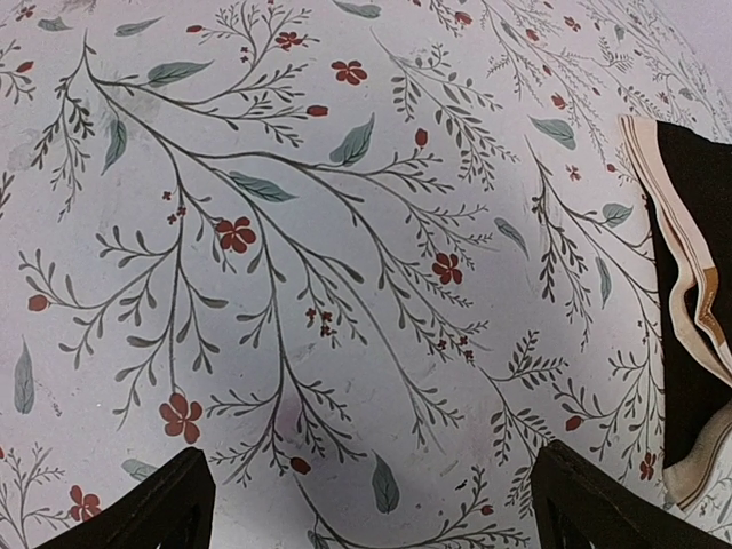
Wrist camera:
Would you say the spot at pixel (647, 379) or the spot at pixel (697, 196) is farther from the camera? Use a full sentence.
Between the spot at pixel (647, 379) and the spot at pixel (697, 196), the more distant from the lens is the spot at pixel (697, 196).
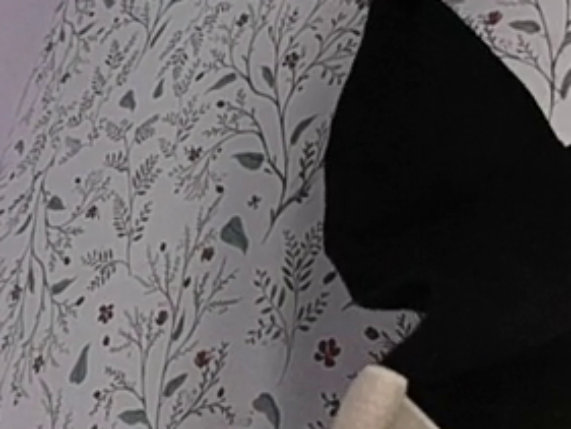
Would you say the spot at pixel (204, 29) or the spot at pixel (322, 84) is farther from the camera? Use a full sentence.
Between the spot at pixel (204, 29) and the spot at pixel (322, 84), the more distant from the lens is the spot at pixel (204, 29).
